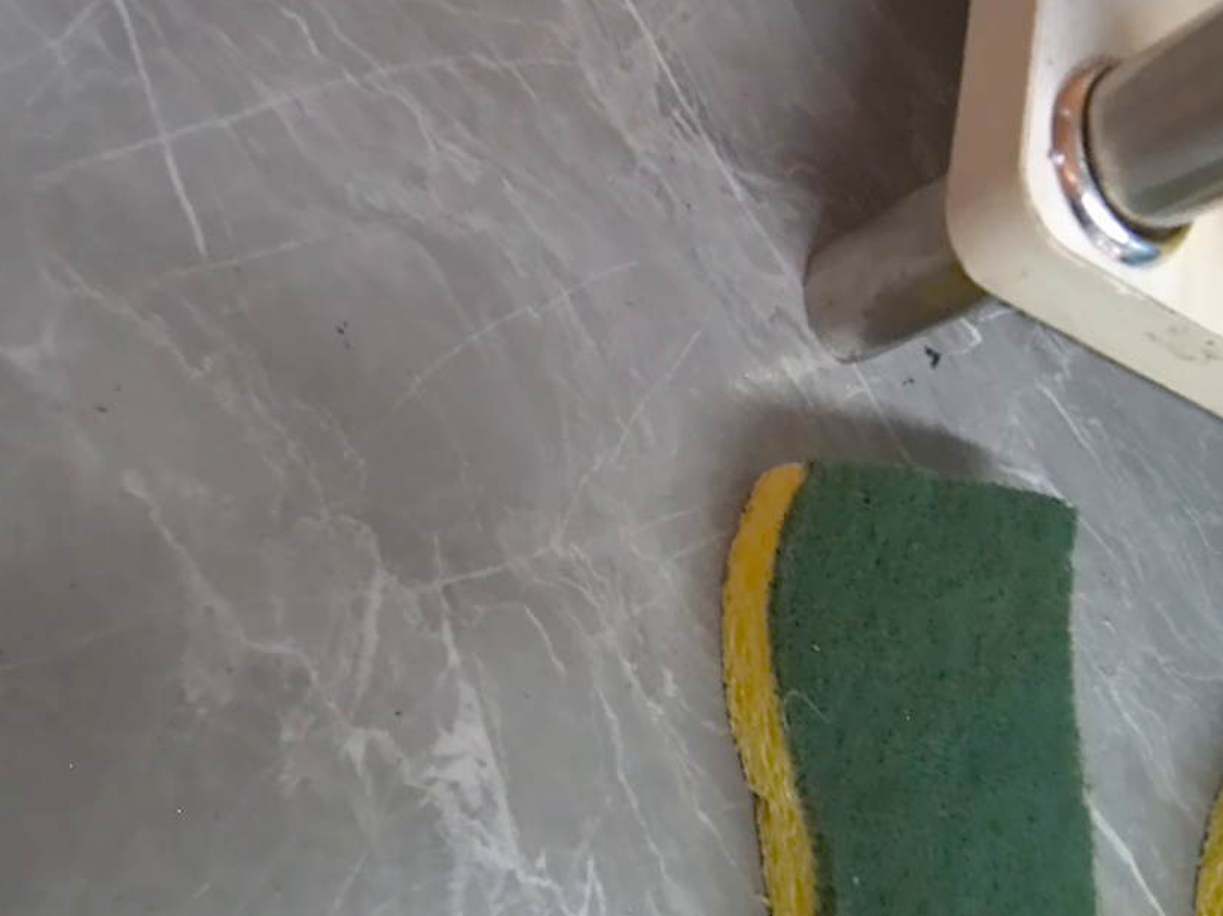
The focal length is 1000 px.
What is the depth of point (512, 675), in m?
0.178
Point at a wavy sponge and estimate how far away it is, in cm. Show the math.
Location: (896, 597)
Opposite edges: (756, 806), (1082, 791)
Apparent size = sqrt((1082 - 756)**2 + (806 - 791)**2) = 326 px
Real size ~ 6.6 cm
Distance = focal length * real size / apparent size = 1000 * 6.6 / 326 = 20.2 cm
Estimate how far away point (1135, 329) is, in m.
0.165
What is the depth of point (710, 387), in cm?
20.1
